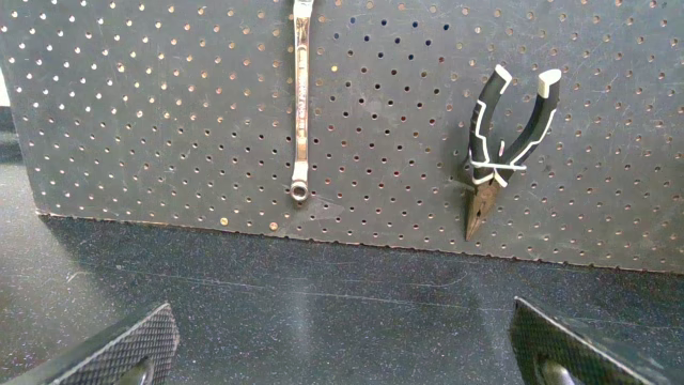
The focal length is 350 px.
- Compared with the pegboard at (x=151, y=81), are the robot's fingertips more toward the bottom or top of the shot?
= bottom
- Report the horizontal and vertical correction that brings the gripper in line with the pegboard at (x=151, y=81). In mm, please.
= left by 185, up by 24
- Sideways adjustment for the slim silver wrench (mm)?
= left by 47
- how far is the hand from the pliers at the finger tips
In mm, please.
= 238
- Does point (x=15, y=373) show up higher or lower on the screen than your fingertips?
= lower
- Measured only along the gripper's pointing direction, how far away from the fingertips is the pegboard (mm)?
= 247
